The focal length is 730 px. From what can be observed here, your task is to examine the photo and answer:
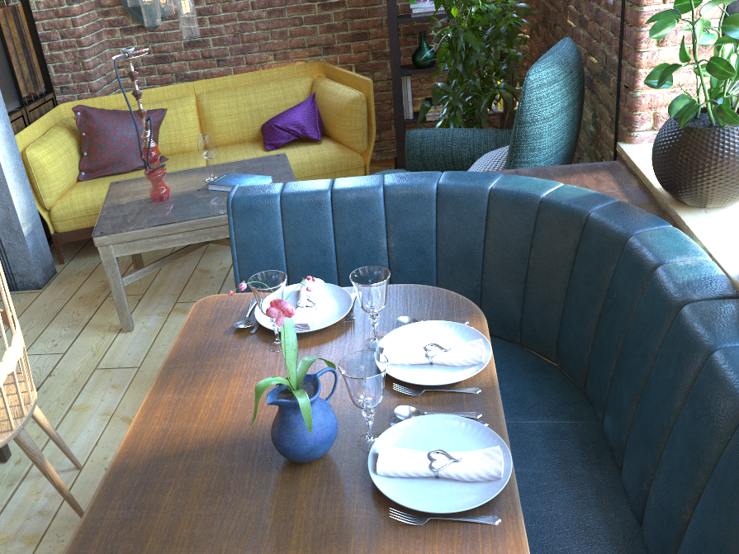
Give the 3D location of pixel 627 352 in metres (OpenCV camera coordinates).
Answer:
(0.61, 0.18, 1.79)

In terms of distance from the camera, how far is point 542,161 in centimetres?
253

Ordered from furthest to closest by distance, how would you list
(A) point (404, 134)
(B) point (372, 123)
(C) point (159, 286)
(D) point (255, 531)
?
1. (A) point (404, 134)
2. (B) point (372, 123)
3. (C) point (159, 286)
4. (D) point (255, 531)

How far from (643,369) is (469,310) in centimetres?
44

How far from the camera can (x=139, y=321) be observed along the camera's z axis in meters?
3.38

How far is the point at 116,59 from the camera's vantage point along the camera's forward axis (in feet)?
9.63

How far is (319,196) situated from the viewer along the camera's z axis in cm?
237

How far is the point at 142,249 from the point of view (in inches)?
123

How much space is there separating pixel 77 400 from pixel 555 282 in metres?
1.91

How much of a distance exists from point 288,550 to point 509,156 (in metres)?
1.68

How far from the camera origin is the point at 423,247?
237 centimetres

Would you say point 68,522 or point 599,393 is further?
point 68,522

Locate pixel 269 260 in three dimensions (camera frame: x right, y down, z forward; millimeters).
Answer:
(-335, -55, 2419)

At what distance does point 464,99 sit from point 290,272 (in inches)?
59.4

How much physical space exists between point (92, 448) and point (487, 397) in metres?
1.63

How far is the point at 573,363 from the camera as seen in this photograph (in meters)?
2.11

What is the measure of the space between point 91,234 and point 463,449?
3.17 meters

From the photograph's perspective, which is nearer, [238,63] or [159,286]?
[159,286]

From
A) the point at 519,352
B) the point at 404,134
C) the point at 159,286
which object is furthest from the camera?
the point at 404,134

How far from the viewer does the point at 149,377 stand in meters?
2.96

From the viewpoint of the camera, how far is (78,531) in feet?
4.39

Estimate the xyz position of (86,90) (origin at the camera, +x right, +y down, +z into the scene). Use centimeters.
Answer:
(-179, -118, 443)

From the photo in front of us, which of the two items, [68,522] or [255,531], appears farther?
[68,522]
